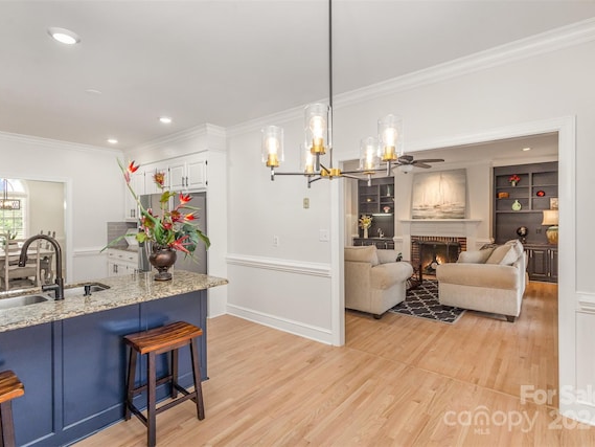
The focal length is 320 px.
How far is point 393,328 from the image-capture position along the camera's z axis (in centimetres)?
401

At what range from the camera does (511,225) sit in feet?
23.3

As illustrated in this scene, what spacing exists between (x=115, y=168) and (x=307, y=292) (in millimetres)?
4406

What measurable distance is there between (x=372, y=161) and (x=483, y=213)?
230 inches

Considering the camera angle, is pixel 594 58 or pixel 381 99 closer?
pixel 594 58

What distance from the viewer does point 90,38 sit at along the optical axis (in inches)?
87.7

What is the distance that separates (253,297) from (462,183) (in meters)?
5.34

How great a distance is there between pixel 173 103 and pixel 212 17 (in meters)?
1.70

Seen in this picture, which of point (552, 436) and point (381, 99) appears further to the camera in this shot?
point (381, 99)

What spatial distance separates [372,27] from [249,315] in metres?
3.58

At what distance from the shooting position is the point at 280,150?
214cm

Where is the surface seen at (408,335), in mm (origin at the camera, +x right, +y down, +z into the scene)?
(1286, 1300, 3770)

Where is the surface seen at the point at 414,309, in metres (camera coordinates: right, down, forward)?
(1.72, 1.26, 4.77)

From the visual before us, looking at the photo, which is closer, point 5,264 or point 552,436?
point 552,436

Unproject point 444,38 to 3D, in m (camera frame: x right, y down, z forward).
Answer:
(1.05, -1.31, 2.31)

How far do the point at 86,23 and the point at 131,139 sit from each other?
329 centimetres

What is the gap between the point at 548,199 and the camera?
21.9ft

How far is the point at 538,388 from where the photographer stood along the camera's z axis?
102 inches

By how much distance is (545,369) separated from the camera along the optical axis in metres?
2.93

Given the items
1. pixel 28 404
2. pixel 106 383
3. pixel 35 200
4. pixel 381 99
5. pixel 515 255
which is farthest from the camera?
pixel 35 200

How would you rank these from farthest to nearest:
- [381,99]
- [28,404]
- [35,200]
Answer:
[35,200] > [381,99] > [28,404]

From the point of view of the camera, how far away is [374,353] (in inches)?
130

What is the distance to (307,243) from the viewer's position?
3777 mm
